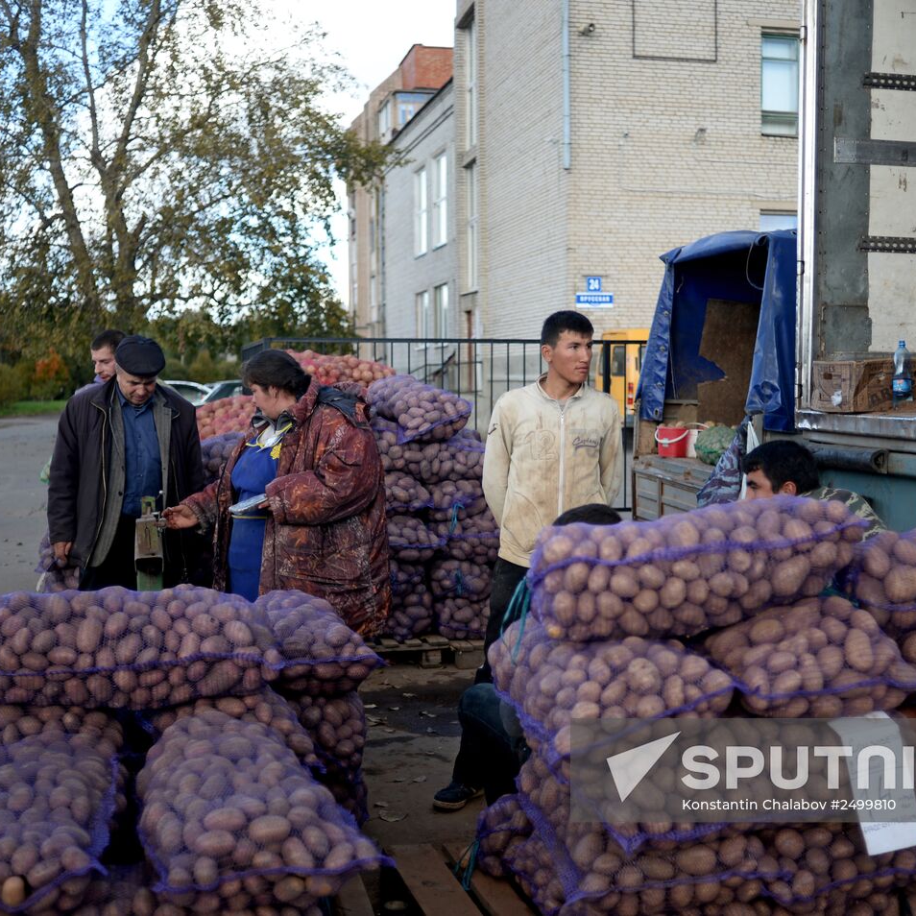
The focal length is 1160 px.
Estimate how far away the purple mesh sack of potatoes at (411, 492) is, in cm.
752.7
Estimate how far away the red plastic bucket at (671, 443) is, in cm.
809.4
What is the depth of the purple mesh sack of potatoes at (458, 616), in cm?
770.7
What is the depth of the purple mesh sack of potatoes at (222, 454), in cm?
737.9
